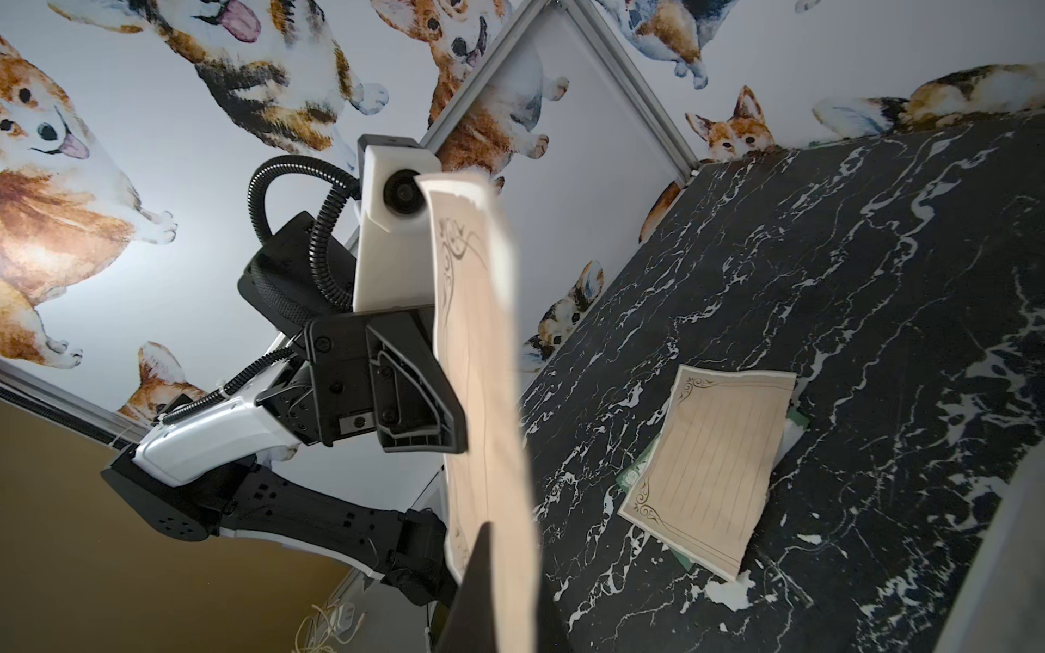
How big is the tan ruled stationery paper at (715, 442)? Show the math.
Actual size ≈ 18.5 cm
Endpoints: (676, 548), (742, 372)
Apparent size = √((742 − 676)² + (548 − 372)²) = 188 px
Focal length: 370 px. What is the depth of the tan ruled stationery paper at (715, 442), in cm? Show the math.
Depth = focal length × actual size / apparent size = 370 × 18.5 / 188 = 36.4 cm
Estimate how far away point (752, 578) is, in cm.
29.9
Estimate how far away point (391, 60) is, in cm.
59.6
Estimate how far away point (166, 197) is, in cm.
57.5
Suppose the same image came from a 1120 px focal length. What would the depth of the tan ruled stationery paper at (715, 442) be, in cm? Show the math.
Depth = focal length × actual size / apparent size = 1120 × 18.5 / 188 = 110.2 cm
